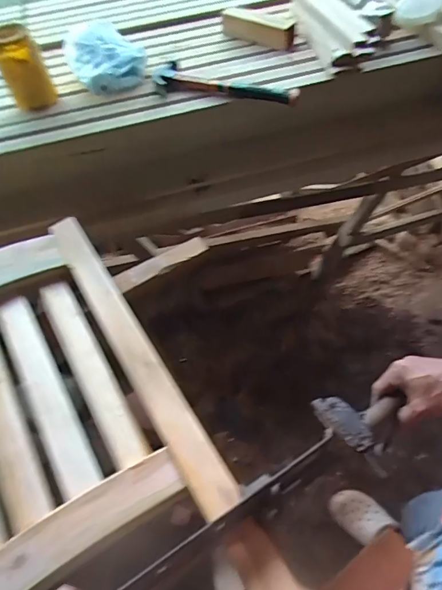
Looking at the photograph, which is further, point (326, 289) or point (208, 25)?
point (326, 289)

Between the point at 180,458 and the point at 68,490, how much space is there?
146mm

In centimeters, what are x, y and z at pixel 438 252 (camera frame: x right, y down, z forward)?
(88.2, -17.3, 167.4)

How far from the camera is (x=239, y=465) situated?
49.47 inches

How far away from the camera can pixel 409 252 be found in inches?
65.91

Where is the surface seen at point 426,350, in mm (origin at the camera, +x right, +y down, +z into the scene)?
(755, 203, 1521)

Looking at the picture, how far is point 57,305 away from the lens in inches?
27.24

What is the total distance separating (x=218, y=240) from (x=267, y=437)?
2.191 ft

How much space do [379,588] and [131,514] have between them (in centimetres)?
29.2

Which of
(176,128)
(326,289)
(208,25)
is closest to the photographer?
(176,128)

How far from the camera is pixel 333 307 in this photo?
1.597 m

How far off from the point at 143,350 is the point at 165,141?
51.5 centimetres

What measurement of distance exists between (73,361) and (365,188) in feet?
3.296

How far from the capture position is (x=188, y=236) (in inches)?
54.30

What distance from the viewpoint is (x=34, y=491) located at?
0.519 meters

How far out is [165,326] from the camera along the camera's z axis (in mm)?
1499

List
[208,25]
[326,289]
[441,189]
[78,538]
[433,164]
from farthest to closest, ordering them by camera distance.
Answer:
1. [326,289]
2. [441,189]
3. [433,164]
4. [208,25]
5. [78,538]

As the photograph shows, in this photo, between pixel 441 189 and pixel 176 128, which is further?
pixel 441 189

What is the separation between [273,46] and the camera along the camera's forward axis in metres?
0.995

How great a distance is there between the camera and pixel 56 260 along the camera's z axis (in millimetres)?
731

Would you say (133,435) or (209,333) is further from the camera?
(209,333)

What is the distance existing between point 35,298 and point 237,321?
1008 millimetres

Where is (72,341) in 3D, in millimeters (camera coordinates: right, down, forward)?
(-235, 74, 656)
